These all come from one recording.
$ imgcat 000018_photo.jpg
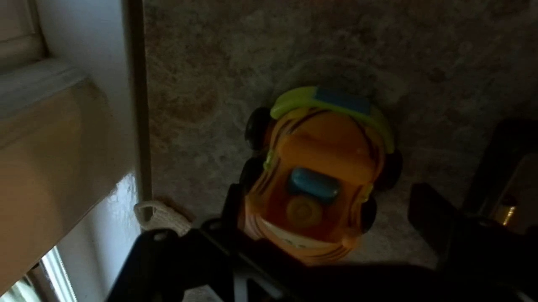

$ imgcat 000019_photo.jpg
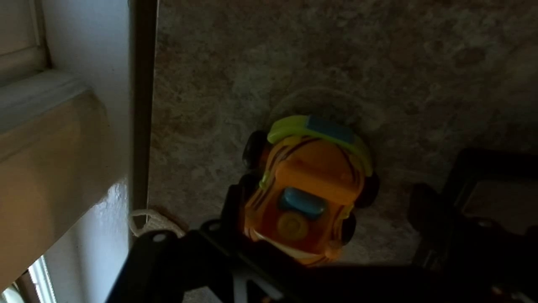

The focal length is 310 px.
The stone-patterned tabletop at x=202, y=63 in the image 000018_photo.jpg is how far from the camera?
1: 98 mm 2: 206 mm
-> 2
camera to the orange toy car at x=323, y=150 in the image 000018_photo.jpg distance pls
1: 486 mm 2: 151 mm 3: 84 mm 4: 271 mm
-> 2
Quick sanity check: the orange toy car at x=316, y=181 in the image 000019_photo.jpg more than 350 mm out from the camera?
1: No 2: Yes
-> 1
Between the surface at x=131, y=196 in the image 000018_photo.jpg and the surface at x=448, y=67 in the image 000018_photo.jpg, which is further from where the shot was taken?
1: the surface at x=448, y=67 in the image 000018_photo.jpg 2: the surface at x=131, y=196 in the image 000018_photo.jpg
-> 2
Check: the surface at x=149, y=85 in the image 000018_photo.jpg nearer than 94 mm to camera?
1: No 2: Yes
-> 1
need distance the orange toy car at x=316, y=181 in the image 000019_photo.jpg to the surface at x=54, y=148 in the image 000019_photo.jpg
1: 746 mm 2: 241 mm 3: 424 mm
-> 2
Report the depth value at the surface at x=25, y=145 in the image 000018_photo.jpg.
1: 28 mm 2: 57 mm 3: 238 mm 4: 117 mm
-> 3
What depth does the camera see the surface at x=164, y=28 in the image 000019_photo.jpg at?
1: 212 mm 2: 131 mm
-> 1
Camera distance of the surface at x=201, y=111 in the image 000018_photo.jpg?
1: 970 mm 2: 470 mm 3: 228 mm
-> 3
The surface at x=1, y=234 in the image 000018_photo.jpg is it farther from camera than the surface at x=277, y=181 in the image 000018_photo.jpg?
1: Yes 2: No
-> 1
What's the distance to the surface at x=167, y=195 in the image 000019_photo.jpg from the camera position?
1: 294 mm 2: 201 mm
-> 1
